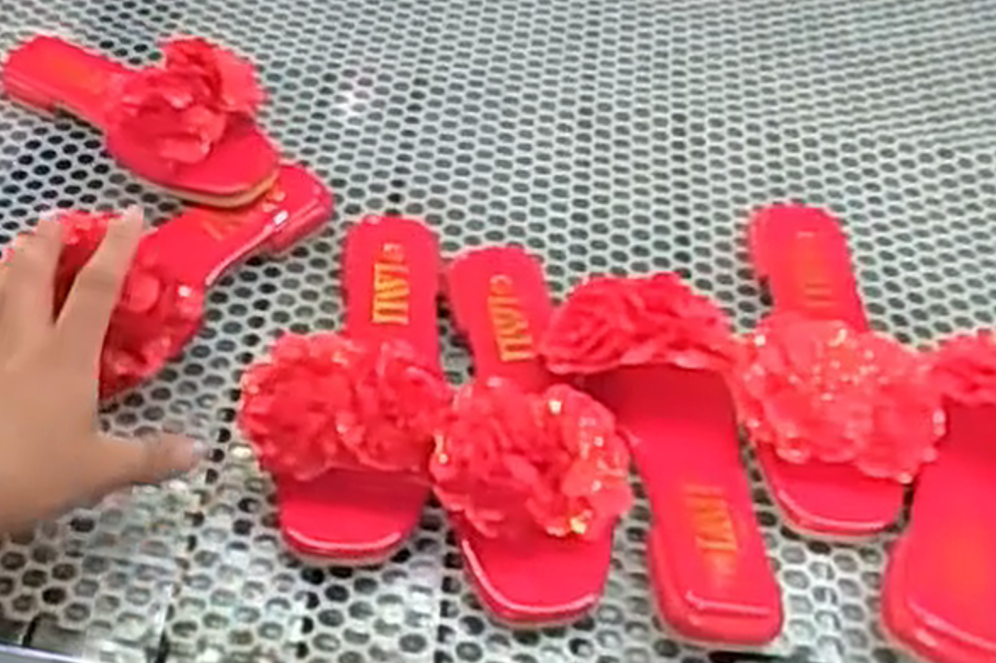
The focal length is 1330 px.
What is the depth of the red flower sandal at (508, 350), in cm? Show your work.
Edges: (456, 256), (563, 622)
Physical size ≈ 20.8 cm
Apparent size = √((563 - 456)² + (622 - 256)²) = 381 px
Depth = focal length × physical size / apparent size = 1330 × 20.8 / 381 = 72.6 cm
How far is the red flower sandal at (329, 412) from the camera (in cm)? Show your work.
Edges: (384, 217), (327, 565)
Physical size ≈ 19.9 cm
Apparent size = √((384 - 327)² + (565 - 217)²) = 353 px
Depth = focal length × physical size / apparent size = 1330 × 19.9 / 353 = 75.0 cm
